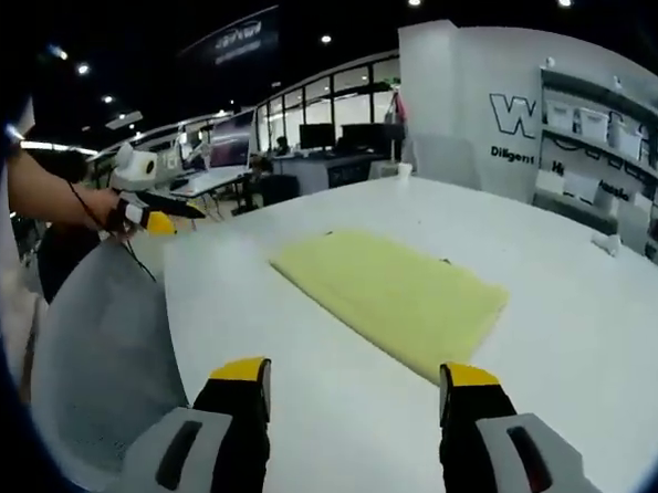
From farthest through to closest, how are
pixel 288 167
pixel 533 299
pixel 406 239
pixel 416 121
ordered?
pixel 288 167
pixel 416 121
pixel 406 239
pixel 533 299

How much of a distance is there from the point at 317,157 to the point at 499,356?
248.2 cm

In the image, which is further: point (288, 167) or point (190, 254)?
point (288, 167)

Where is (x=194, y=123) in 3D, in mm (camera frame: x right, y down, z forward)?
(-3451, -3104, 4587)

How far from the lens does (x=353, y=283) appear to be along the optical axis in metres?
0.36

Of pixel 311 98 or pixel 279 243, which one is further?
pixel 311 98

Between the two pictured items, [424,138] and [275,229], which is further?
[424,138]

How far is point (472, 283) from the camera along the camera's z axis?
32.2cm

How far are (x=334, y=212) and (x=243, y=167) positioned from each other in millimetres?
410

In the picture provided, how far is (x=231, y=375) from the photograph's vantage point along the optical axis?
8.4 centimetres

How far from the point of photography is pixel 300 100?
4.71 m

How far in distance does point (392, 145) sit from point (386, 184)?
1.90m

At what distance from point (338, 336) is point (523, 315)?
0.27 m

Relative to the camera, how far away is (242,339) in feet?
0.90

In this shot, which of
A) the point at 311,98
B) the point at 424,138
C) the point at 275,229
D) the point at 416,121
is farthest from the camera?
the point at 311,98

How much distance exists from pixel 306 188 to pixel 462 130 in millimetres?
1901

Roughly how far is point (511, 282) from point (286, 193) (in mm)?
2725

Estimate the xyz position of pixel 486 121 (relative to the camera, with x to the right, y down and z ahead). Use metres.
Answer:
(1.668, -1.418, 1.870)

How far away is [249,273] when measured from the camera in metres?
0.42

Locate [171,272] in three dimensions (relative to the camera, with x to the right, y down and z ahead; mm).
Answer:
(-367, 55, 454)

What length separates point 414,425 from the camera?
0.15 meters

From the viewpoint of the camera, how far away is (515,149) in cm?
173.0

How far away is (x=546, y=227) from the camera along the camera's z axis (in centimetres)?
51.4
